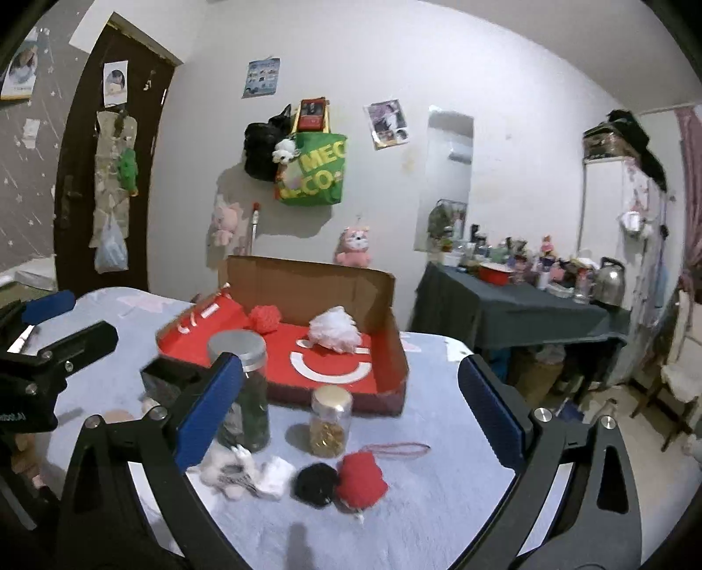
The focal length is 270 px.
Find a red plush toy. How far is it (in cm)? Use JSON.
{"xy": [264, 317], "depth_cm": 48.3}
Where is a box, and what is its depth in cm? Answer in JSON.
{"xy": [303, 290], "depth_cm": 55.0}
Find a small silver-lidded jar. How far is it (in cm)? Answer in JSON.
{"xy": [330, 422], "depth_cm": 23.5}
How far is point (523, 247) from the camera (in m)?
1.322
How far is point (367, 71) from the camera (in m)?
1.231
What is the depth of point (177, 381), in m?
0.234
